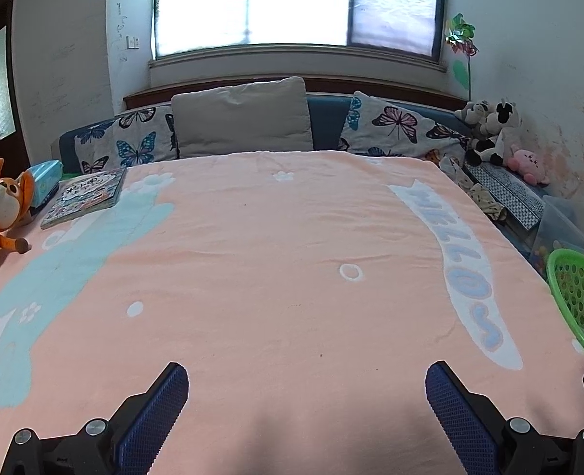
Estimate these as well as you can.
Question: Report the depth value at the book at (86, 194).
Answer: 0.502 meters or so.

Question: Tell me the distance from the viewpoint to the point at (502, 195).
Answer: I'd say 1.023 meters.

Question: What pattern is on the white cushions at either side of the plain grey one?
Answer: Butterflies

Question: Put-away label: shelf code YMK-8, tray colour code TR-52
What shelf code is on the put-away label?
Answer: YMK-8

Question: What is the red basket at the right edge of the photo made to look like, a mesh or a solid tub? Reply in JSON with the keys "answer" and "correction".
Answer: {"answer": "mesh", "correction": "The basket at the right edge is green, not red."}

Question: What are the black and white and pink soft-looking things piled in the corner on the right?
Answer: Stuffed toys

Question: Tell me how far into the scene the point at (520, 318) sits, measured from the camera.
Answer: I'd say 0.251 meters.

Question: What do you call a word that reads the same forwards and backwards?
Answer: A palindrome

